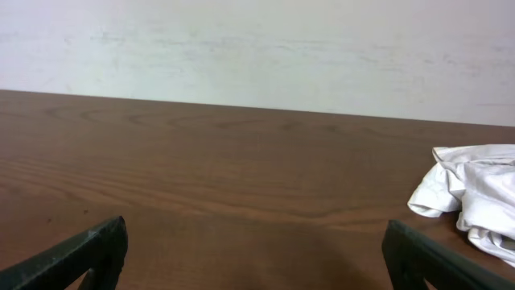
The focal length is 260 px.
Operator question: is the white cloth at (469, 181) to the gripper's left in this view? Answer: no
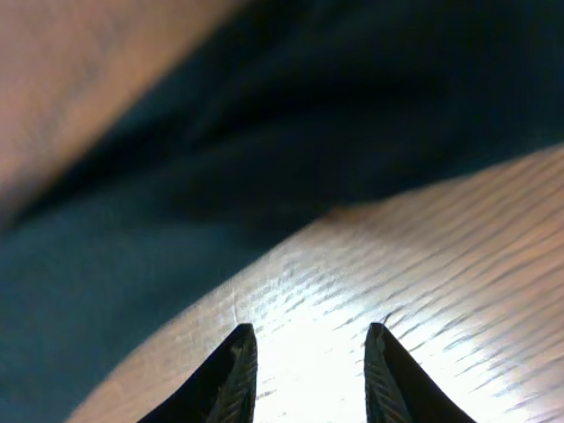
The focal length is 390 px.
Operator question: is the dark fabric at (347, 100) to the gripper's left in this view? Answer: no
